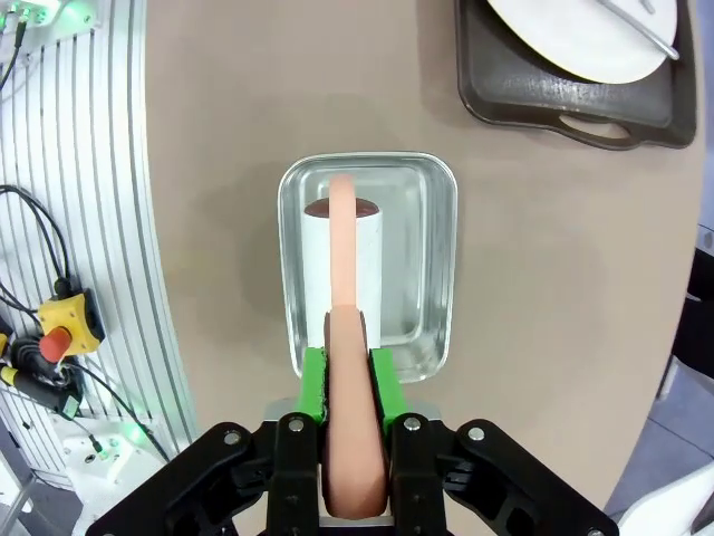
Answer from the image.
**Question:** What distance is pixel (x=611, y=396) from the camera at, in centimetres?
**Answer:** Close to 43 centimetres.

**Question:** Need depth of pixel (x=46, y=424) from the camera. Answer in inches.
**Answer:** Maybe 22 inches.

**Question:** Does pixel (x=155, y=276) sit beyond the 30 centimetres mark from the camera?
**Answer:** Yes.

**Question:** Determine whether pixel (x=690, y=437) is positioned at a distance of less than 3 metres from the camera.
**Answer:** Yes.

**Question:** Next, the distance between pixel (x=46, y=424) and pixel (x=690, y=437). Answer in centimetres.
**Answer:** It's about 271 centimetres.

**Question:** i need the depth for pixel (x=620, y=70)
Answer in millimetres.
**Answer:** It's roughly 290 millimetres from the lens.

